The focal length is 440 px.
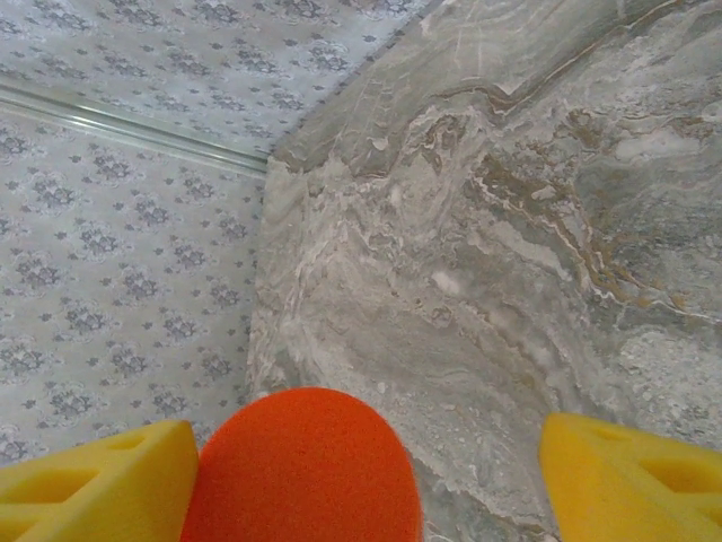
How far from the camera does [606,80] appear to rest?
246 millimetres

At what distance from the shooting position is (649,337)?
20.9cm

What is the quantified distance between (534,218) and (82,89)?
63.6 centimetres

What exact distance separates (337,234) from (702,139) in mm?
343

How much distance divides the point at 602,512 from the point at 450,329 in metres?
0.25

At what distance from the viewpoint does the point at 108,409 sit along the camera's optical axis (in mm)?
633

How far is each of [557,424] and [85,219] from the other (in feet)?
2.36

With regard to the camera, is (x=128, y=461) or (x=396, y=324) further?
(x=396, y=324)

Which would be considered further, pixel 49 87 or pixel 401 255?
pixel 49 87

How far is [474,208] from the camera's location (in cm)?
32.0

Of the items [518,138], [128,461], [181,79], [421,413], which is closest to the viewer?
[128,461]

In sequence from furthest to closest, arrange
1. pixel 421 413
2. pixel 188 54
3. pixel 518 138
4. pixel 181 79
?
pixel 181 79, pixel 188 54, pixel 421 413, pixel 518 138

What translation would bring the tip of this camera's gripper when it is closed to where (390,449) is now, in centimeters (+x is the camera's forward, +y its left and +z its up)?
(0.5, -0.5, -0.4)

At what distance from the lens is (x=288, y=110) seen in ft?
2.05

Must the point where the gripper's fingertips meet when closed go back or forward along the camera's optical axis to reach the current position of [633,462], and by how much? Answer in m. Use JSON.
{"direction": "back", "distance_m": 0.025}

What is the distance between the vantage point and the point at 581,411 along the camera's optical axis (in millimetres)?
232

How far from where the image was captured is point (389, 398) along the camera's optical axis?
372 millimetres

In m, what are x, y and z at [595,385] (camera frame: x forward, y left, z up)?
(0.228, -0.121, -0.059)

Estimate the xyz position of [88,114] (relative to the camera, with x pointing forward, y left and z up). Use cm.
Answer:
(64.1, 40.3, 23.1)

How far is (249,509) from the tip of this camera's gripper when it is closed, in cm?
2.9

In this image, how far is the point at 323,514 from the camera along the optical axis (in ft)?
0.30

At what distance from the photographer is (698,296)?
7.66 inches

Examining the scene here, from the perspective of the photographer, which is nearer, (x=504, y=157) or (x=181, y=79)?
(x=504, y=157)

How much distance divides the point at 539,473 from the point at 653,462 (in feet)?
0.67

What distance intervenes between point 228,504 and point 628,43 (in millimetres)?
286

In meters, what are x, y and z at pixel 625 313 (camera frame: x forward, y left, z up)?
(0.220, -0.133, -0.021)

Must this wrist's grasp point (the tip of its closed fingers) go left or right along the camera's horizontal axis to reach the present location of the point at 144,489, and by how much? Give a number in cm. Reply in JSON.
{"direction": "left", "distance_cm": 3.8}
